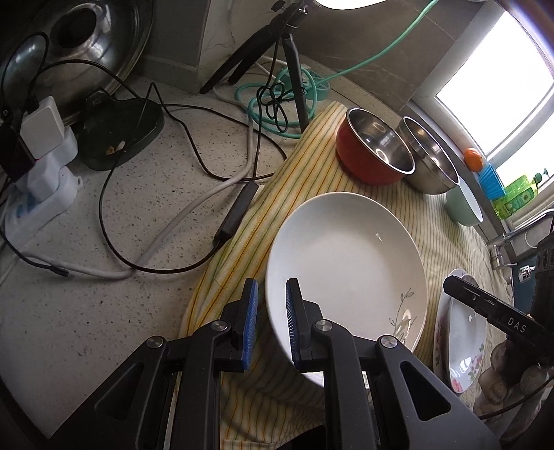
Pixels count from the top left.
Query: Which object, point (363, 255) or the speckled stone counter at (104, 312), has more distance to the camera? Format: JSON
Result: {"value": "point (363, 255)"}
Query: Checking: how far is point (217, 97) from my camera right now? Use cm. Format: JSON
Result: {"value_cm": 29.2}
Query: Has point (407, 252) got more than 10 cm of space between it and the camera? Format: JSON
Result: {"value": true}
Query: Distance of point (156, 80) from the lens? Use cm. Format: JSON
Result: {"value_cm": 27.5}
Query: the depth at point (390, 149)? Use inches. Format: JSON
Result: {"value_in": 10.0}
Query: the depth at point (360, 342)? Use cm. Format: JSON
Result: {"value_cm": 7.3}
